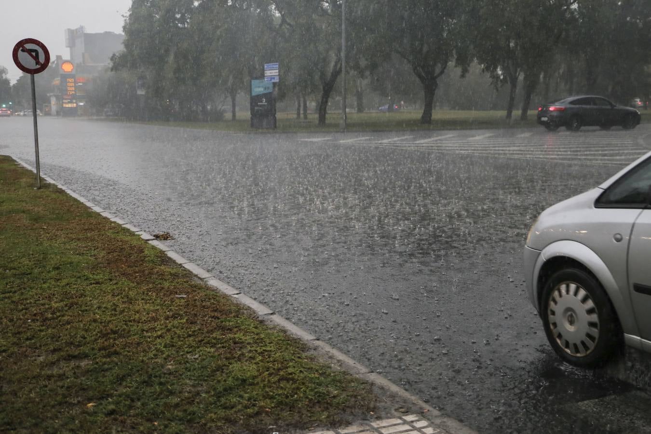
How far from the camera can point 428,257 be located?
7.09 m

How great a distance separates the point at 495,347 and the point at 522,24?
122 feet

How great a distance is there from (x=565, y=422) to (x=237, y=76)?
40921 millimetres

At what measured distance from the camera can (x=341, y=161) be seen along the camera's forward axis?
1811 cm

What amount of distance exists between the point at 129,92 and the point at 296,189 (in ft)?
234

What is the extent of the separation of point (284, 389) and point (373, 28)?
35012 millimetres

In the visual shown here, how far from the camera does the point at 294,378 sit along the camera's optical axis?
12.8 ft

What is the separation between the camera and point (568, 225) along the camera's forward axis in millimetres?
4176

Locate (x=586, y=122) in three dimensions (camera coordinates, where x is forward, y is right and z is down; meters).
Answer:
(31.47, 11.71, -4.24)

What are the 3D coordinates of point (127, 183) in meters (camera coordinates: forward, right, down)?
(13.52, -3.83, -0.64)

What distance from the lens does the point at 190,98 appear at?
64625 millimetres

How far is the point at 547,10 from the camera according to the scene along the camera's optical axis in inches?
1540

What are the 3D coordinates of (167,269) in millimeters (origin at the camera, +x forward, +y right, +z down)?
(6500, -1470, 486)

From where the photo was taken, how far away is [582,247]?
13.2 ft

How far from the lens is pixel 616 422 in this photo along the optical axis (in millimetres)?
3414

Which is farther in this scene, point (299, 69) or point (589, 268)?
point (299, 69)

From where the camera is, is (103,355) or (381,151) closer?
(103,355)

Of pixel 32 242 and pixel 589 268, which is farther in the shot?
pixel 32 242

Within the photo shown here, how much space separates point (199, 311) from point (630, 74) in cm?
5345

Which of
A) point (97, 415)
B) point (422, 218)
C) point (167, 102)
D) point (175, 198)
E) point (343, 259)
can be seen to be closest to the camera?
point (97, 415)

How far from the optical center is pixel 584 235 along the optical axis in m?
4.02

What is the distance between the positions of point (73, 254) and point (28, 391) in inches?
138

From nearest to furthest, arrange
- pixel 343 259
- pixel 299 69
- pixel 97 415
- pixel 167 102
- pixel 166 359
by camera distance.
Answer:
pixel 97 415 < pixel 166 359 < pixel 343 259 < pixel 299 69 < pixel 167 102
